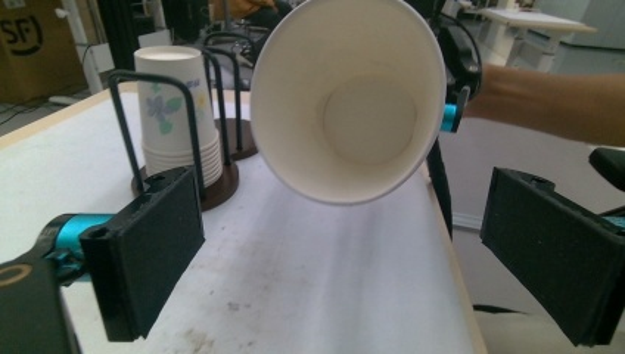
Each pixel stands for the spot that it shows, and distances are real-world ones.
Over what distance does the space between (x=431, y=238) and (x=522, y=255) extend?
229 millimetres

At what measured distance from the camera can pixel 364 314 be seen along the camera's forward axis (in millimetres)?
227

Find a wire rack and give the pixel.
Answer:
(221,167)

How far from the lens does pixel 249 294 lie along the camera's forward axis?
9.25 inches

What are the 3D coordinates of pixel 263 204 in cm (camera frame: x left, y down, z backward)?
(5.0, 2.8, -32.6)

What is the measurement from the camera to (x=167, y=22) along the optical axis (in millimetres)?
2775

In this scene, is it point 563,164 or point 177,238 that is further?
point 563,164

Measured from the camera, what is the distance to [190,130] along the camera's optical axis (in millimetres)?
267

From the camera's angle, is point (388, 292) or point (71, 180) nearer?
point (388, 292)

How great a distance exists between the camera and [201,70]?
0.919 feet

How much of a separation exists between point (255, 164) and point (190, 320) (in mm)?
210

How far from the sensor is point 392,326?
221 mm

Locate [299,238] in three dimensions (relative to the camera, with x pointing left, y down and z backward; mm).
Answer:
(11, 55, -288)

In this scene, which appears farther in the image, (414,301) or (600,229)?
(414,301)

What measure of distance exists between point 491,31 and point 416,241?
3184 mm

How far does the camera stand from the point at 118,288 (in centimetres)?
6.1

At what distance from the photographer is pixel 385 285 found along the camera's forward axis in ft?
0.822

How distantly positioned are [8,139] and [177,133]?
0.293 metres
